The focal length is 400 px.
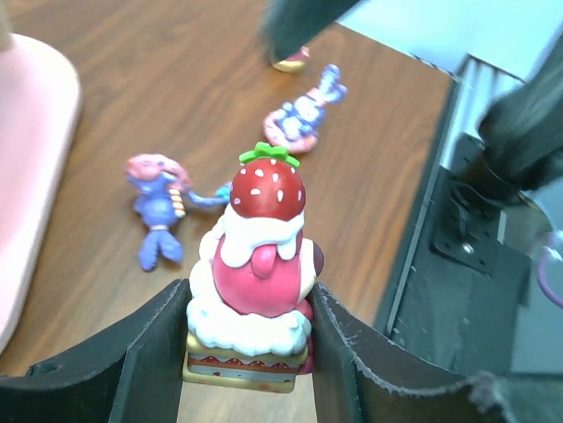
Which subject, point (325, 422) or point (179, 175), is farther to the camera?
point (179, 175)

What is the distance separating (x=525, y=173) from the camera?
14.94 inches

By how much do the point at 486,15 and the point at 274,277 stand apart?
64.5cm

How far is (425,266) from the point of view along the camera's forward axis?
40.6cm

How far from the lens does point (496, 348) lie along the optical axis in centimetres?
36.6

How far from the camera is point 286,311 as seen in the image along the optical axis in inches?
4.46

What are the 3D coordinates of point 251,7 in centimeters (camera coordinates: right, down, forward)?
(-4.5, -30.6, 60.1)

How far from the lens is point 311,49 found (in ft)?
1.886

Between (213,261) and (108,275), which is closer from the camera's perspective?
(213,261)

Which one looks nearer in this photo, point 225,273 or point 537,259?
point 225,273

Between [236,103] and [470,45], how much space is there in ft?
1.310

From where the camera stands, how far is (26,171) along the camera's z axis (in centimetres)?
33.9

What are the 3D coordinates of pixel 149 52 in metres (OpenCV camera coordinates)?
(-0.166, -0.200, 0.499)

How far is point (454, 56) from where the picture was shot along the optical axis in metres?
0.649

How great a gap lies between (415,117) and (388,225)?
7.52 inches

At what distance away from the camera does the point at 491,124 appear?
0.381 meters

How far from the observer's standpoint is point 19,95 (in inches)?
15.10

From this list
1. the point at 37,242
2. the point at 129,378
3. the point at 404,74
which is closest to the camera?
the point at 129,378

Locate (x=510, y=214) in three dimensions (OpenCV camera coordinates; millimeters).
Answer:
(270, 3, 470)

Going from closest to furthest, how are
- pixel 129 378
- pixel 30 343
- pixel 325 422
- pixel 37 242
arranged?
pixel 129 378, pixel 325 422, pixel 30 343, pixel 37 242

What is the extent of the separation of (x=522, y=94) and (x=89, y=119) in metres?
0.423

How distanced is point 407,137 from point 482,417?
0.509 meters

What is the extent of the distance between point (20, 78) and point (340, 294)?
38.4 cm
